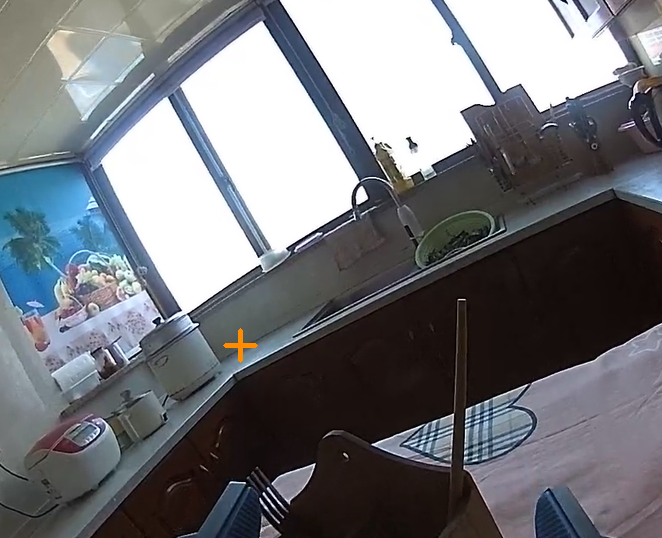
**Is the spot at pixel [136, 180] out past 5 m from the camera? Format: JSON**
{"result": false}

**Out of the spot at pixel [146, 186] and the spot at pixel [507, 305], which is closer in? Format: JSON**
{"result": "spot at pixel [507, 305]"}

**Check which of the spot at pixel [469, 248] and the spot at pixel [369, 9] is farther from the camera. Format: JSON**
{"result": "spot at pixel [369, 9]"}

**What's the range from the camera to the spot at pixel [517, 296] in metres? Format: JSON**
{"result_m": 1.36}

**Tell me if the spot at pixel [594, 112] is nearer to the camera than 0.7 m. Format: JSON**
{"result": false}

